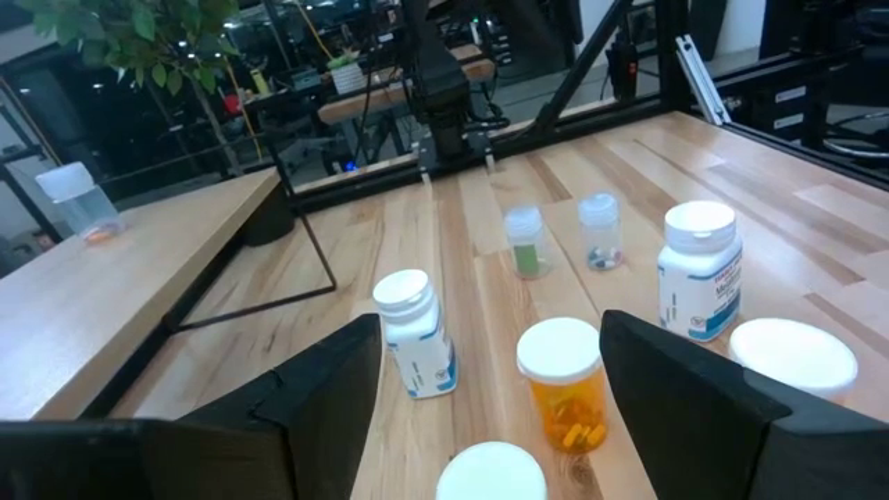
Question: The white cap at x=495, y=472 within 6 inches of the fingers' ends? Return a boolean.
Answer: true

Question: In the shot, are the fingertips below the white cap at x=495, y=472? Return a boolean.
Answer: False.

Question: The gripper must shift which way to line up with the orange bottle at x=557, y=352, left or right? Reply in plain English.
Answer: Measured against the claw, the orange bottle at x=557, y=352 lies right.

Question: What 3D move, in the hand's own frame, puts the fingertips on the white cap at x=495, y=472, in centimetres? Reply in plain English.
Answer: The fingertips will meet the white cap at x=495, y=472 after a gripper-frame move of 0.8 centimetres right, 9.0 centimetres down and 4.4 centimetres forward.

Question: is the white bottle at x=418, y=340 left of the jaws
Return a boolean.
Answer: true

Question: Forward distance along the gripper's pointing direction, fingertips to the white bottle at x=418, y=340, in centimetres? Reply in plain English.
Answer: Looking down the gripper's axis, the fingertips are behind the white bottle at x=418, y=340 by 16.1 centimetres.

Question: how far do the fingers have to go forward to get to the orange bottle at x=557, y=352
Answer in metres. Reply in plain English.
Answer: The gripper's remaining advance to be level with the orange bottle at x=557, y=352 is 0.104 metres.

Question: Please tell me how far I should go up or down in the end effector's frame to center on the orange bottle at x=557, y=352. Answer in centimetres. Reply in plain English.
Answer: In the gripper's frame, the vertical correction needed to align with the orange bottle at x=557, y=352 is 7.0 centimetres down.

